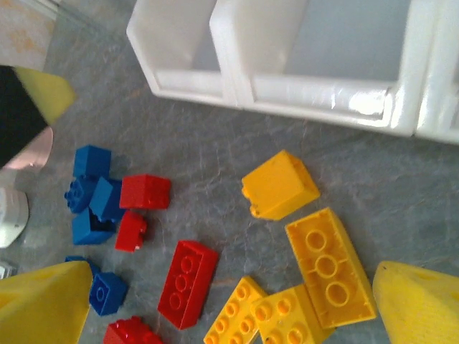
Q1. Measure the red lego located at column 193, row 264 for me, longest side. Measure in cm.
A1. Maybe 6.6 cm.

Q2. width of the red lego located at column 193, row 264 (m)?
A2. Close to 0.037 m.

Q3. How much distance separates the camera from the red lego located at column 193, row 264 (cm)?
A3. 23.0 cm or so.

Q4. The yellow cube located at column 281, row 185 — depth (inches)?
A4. Around 7.3 in.

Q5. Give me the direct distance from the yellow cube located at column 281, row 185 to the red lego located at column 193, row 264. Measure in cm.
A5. I'd say 10.3 cm.

